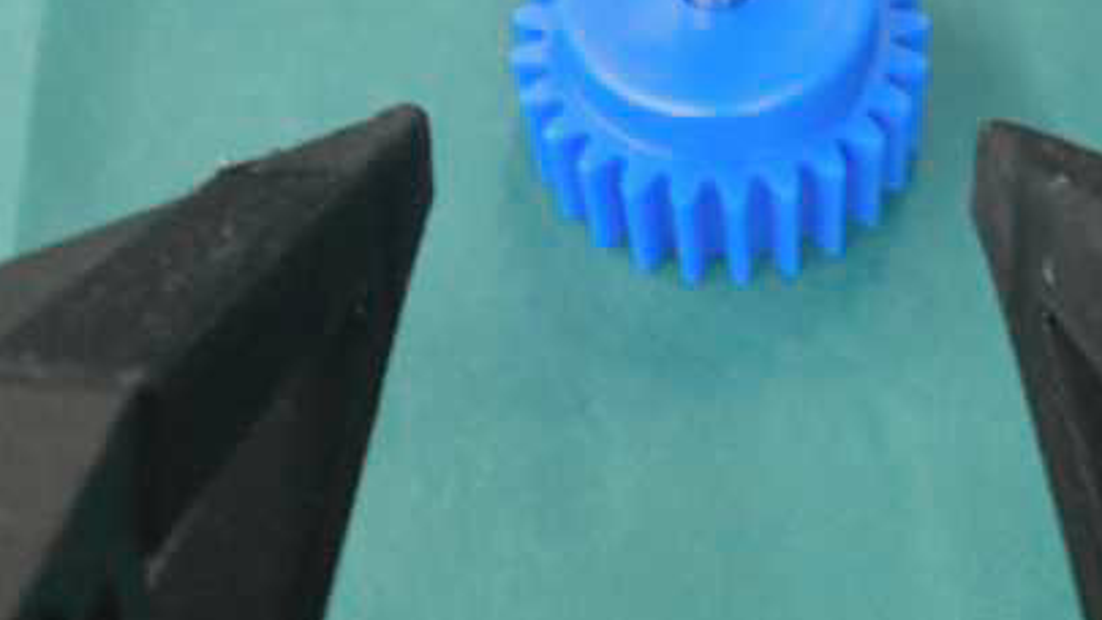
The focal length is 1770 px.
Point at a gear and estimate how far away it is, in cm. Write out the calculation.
Position in the image: (719, 58)
Edge pixels: (515, 72), (926, 72)
Size in the image = 926 - 515 = 411 px
Actual size: about 7.7 cm
Depth = focal length * actual size / size in the image = 1770 * 7.7 / 411 = 33.2 cm
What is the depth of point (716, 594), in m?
0.302
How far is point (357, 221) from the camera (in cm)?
13.6
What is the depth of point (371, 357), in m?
0.149
